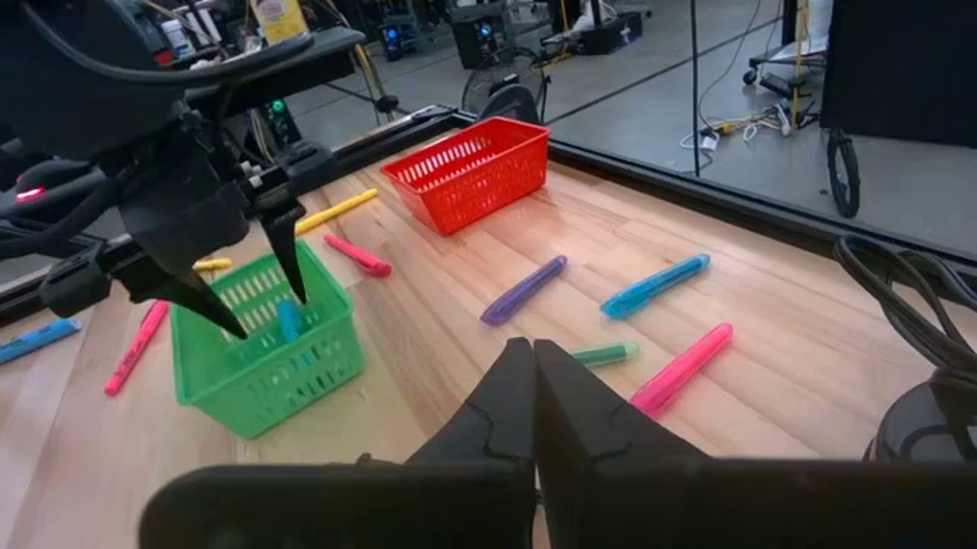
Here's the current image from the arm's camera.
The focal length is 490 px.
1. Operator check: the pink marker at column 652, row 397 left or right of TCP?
Looks like right.
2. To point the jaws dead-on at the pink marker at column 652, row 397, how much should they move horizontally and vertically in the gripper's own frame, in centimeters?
Move 7.8 cm right and 9.4 cm down.
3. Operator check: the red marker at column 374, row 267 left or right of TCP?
Looks like left.
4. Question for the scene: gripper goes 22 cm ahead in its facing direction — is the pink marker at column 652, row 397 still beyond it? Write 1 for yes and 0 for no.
0
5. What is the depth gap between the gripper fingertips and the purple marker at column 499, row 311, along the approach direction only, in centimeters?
That'd be 22.9 cm.
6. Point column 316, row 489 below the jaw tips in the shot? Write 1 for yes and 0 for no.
1.
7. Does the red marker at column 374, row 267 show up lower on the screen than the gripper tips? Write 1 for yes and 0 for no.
0.
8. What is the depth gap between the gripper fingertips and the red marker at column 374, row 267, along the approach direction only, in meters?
Roughly 0.335 m ahead of the tips.
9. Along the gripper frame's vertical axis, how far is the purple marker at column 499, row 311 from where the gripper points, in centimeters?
Shift 9.2 cm down.
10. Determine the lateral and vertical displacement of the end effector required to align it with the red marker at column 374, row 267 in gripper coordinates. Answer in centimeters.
Move 11.2 cm left and 9.5 cm down.
